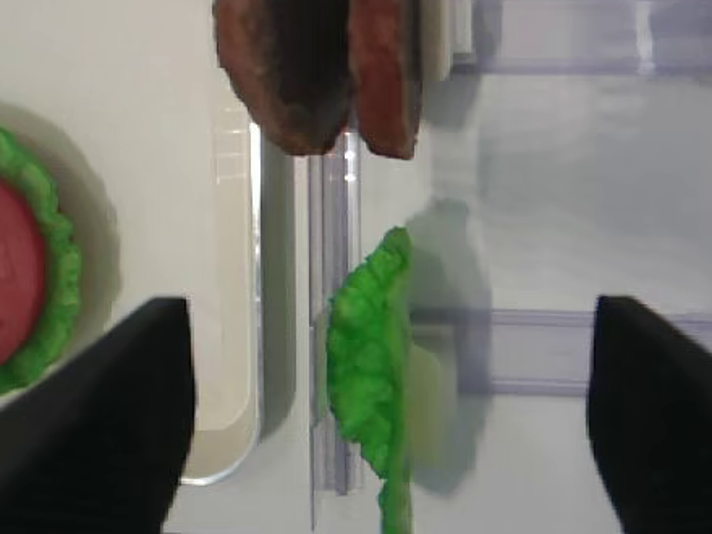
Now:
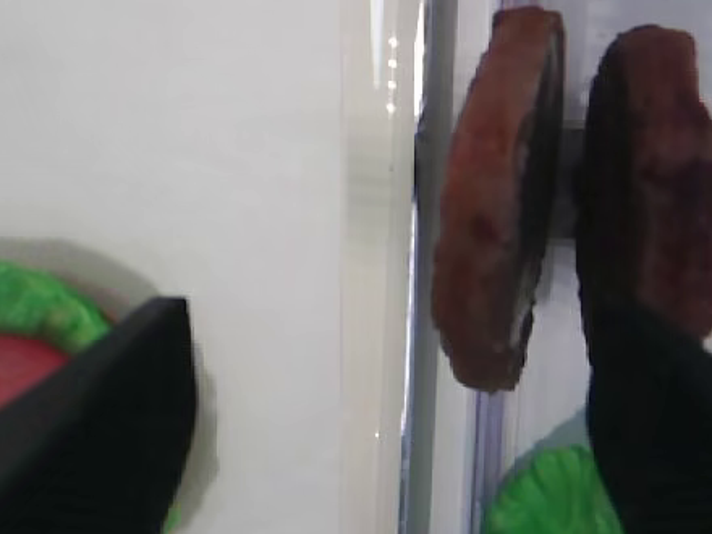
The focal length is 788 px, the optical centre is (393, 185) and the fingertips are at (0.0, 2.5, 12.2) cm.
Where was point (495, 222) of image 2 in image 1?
out of view
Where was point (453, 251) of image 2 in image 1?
out of view
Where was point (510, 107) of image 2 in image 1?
out of view
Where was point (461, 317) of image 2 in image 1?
[232, 48]
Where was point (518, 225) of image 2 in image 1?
out of view
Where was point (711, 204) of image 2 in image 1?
out of view
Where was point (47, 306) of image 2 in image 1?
out of view
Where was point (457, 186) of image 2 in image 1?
out of view
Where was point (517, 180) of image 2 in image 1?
out of view
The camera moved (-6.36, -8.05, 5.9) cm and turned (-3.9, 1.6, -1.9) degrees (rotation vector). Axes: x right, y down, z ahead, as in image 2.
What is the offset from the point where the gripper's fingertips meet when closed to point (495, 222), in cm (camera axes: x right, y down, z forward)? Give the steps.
In image 1: out of view, so can't triangulate
Depth by eye ≈ 15.1 cm
Right of the camera = (x - centre x) · depth / focal length = (495 - 393) · 15.1 / 788 = 2.0 cm
Down from the camera = (y - centre y) · depth / focal length = (222 - 185) · 15.1 / 788 = 0.7 cm
Offset = (right, down, depth) - fingertips = (2.0, 0.7, 15.1) - (0.0, 2.5, 12.2) = (2.0, -1.8, 2.9) cm
Is that point where the fingertips would close? no
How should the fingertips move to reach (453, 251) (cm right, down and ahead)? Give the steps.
In image 1: out of view, so can't triangulate
Depth by eye ≈ 15.5 cm
Right of the camera = (x - centre x) · depth / focal length = (453 - 393) · 15.5 / 788 = 1.2 cm
Down from the camera = (y - centre y) · depth / focal length = (251 - 185) · 15.5 / 788 = 1.3 cm
Offset = (right, down, depth) - fingertips = (1.2, 1.3, 15.5) - (0.0, 2.5, 12.2) = (1.2, -1.2, 3.3) cm
Is that point where the fingertips would close? no
